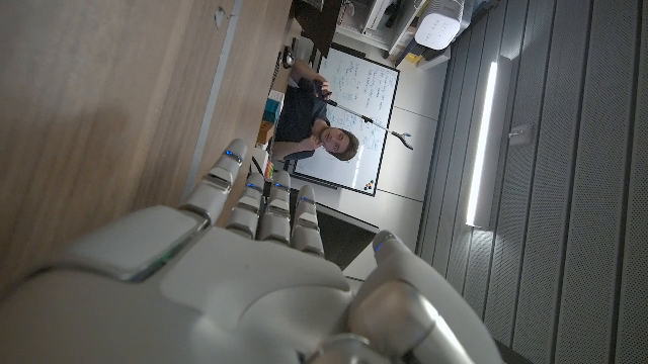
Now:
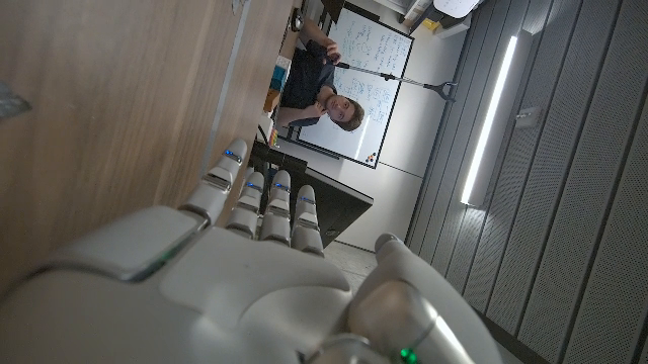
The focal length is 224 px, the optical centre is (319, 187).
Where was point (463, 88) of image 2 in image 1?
[451, 113]
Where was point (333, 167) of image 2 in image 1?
[331, 197]
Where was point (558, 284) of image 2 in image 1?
[587, 307]
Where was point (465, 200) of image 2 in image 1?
[470, 222]
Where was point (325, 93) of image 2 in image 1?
[319, 126]
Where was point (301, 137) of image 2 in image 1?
[297, 169]
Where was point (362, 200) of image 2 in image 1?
[366, 229]
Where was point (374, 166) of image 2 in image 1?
[372, 193]
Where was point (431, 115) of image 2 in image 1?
[424, 140]
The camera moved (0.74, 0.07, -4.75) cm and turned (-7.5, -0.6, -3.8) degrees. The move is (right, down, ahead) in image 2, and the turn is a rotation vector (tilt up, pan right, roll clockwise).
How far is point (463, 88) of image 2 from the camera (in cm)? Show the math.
In image 1: (451, 113)
Lens distortion: small, but non-square pixels can throw off triangulation
Estimated depth ≈ 220.2 cm
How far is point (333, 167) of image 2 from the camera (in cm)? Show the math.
In image 1: (331, 197)
Lens distortion: small
With the camera's turn undone = (331, 197) rotated by (7.5, 0.6, 3.8) degrees = (334, 168)
Parallax in x = 334 - 333 = 1 px, too small to triangulate
Estimated depth ≈ 219.9 cm
